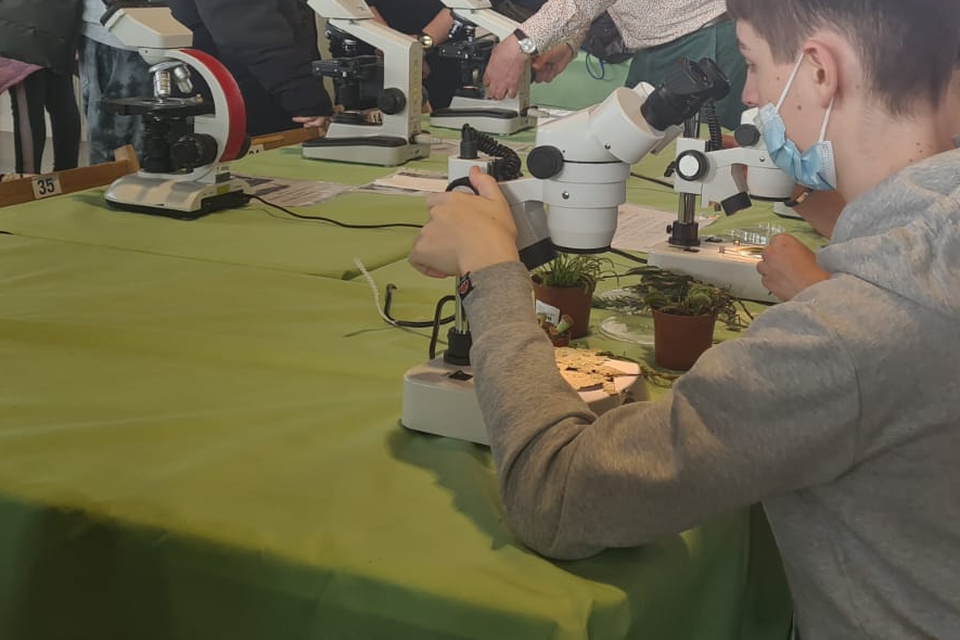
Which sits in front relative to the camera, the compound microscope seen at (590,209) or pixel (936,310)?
pixel (936,310)
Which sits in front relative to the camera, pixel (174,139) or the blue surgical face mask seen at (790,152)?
the blue surgical face mask seen at (790,152)
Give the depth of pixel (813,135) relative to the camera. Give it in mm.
around 1487 mm
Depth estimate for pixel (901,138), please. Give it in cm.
around 145.6 cm
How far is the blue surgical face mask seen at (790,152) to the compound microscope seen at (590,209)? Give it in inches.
around 10.0 in
